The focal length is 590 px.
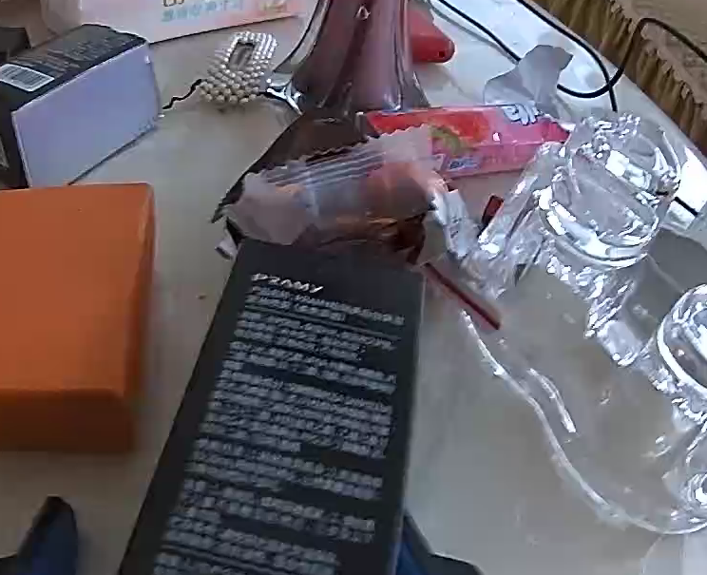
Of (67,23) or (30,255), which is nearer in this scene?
(30,255)

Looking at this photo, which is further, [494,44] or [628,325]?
[494,44]

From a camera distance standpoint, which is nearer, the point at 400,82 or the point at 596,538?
the point at 596,538

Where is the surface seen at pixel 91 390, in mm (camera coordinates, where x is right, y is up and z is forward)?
(-51, -20, 105)

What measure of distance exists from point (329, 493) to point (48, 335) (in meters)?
0.070

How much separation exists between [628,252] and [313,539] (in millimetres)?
112

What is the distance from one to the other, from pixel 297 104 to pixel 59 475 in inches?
7.08

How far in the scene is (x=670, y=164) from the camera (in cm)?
17.7

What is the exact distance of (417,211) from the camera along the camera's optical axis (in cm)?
13.2

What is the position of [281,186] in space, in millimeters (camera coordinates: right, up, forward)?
(-15, 21, 122)

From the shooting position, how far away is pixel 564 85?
324 millimetres

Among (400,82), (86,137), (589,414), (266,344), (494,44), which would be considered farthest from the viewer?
(494,44)

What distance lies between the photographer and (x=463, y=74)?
30.5 cm

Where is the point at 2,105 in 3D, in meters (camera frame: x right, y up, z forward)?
(-0.107, 0.062, 0.154)

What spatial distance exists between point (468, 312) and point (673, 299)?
0.199 feet

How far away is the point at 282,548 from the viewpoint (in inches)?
3.06

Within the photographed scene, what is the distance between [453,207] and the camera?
139 mm

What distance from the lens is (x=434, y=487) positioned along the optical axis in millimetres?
133

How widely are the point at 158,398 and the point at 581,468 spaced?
11.3cm

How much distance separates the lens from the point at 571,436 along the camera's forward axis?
5.81 inches

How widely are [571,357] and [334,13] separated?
0.153 m

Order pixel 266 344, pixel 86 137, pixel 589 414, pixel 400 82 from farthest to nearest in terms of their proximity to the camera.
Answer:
pixel 400 82
pixel 86 137
pixel 589 414
pixel 266 344

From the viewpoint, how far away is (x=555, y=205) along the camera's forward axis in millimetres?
146
